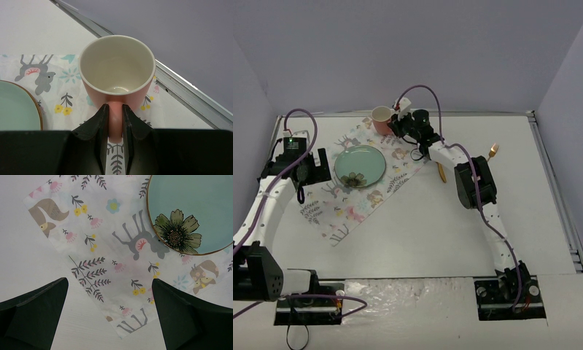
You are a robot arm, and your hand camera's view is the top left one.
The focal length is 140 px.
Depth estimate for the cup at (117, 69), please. The distance from the camera to the cup at (117, 69) is 20.2cm.
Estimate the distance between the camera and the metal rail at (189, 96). The metal rail at (189, 96) is at a depth of 25.7cm.
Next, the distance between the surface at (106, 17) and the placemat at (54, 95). Between the surface at (106, 17) and the placemat at (54, 95), the distance is 21.8cm.
